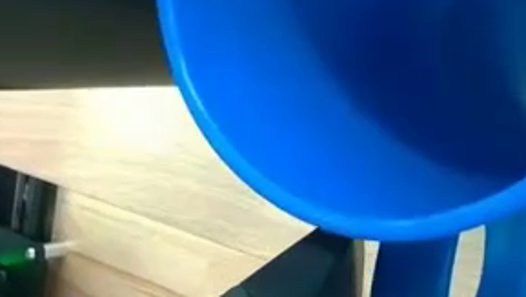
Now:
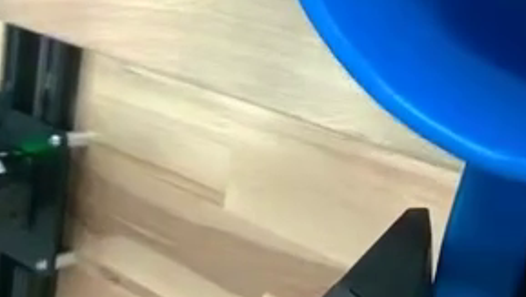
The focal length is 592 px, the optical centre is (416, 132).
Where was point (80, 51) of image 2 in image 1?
hidden
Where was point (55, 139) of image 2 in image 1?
[31, 251]
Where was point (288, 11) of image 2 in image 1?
hidden
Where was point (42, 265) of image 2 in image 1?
out of view
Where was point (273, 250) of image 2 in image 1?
out of view
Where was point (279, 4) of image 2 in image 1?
hidden
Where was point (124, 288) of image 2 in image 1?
out of view
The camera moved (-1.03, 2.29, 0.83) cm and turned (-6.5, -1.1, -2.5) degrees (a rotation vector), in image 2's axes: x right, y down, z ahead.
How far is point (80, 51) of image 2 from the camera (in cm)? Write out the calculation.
In image 1: hidden, so can't triangulate
Depth by eye ≈ 47.6 cm
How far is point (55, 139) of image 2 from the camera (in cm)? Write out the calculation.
In image 1: (31, 251)
Lens distortion: too large to triangulate
Depth by eye ≈ 46.2 cm
